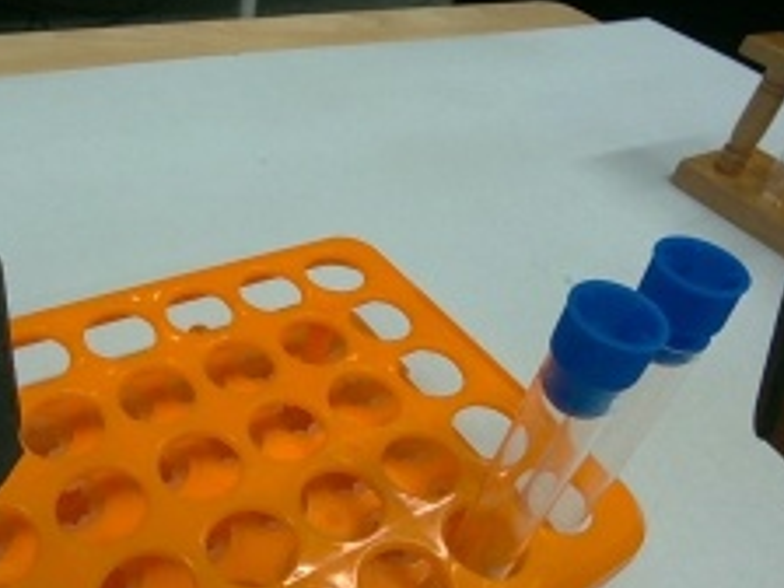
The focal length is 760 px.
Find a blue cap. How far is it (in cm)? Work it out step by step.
Position in the image: (610, 330)
Edge pixels: (568, 414), (629, 292)
Size in pixels = sqrt((629 - 568)^2 + (414 - 292)^2) = 136 px
True size: about 2.3 cm
Distance = focal length * true size / size in pixels = 760 * 2.3 / 136 = 12.9 cm
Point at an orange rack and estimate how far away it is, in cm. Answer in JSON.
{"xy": [204, 544], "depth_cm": 15.3}
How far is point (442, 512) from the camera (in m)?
0.17
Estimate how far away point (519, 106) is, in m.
0.47
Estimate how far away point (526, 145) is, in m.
0.43
